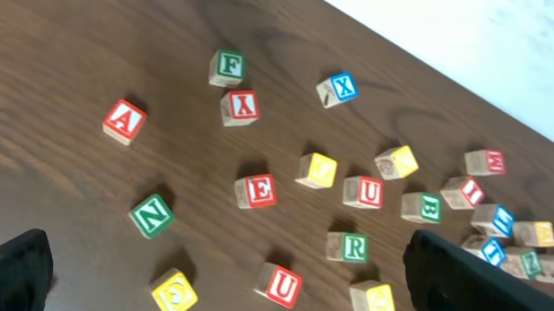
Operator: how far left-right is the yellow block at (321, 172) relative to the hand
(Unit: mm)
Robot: For the yellow block at (321, 172): 102 mm right.
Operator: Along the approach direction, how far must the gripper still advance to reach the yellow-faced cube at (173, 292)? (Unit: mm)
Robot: Roughly 149 mm.
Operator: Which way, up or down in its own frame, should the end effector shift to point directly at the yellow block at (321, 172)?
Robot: In the end effector's frame, pointing straight at the yellow block at (321, 172) requires the gripper to move down.
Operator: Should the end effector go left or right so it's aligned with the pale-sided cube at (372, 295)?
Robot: Right, that's it.
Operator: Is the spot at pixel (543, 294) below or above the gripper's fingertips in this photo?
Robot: In the photo, the spot at pixel (543, 294) is below the gripper's fingertips.
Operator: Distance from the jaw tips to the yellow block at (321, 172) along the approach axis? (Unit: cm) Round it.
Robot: Roughly 26 cm.
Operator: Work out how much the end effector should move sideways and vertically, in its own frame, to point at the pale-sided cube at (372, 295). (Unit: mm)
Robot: The in-plane displacement from the gripper axis to the pale-sided cube at (372, 295) amounts to 150 mm right and 252 mm down.
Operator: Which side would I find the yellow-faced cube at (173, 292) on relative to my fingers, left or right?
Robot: Confirmed: left.
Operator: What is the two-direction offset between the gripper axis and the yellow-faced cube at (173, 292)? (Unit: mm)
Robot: The gripper should go 45 mm left and 201 mm down.
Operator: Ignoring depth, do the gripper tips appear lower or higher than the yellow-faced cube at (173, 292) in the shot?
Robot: The gripper tips are higher in the shot.
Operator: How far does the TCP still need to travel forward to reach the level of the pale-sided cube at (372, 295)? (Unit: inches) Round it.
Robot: Around 7 in forward.
